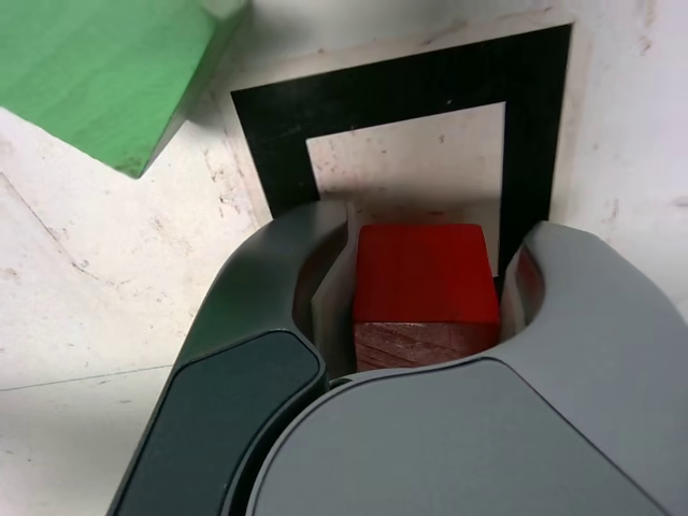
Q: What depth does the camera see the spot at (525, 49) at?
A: about 11.0 centimeters
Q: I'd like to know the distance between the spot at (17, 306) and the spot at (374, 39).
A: about 16.2 centimeters
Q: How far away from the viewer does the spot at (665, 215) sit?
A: about 14.2 centimeters
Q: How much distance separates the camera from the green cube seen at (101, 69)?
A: about 7.5 centimeters
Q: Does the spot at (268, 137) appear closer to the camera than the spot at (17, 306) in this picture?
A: yes
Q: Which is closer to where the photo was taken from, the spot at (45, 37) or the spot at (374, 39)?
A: the spot at (45, 37)
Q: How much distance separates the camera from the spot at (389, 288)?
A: about 11.4 centimeters
